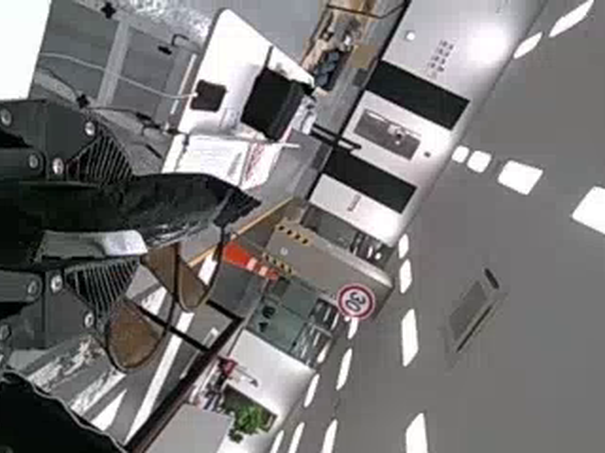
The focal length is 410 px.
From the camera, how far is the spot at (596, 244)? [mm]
2944mm
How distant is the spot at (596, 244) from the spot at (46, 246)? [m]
3.494m
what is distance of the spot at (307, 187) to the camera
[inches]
354.6in
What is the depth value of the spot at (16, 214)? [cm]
15.4cm
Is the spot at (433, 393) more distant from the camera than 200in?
nope
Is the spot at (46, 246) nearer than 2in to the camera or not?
nope
